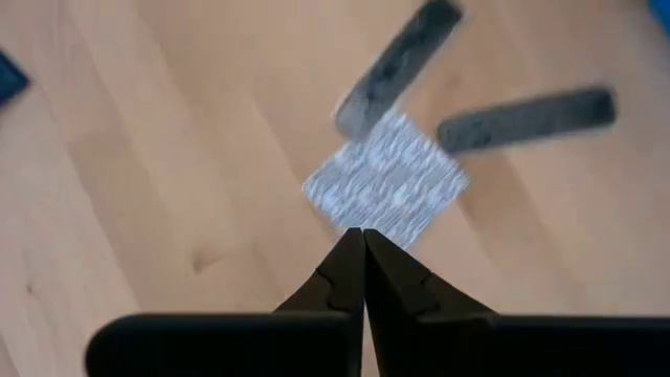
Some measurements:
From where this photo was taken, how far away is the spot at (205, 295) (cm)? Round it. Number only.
24
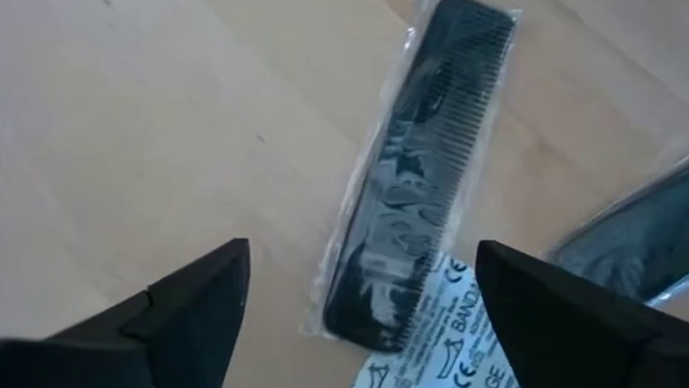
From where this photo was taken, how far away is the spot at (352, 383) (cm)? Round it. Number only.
12
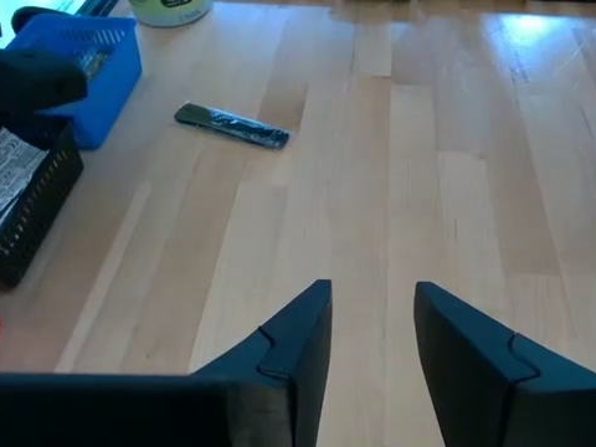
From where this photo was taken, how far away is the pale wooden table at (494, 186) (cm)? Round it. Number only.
36
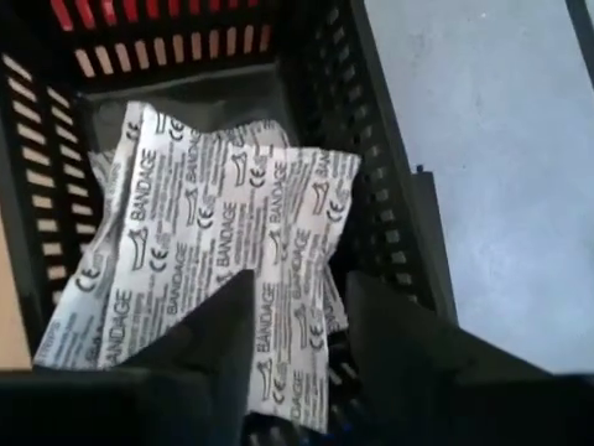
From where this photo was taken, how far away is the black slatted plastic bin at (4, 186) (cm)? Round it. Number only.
10
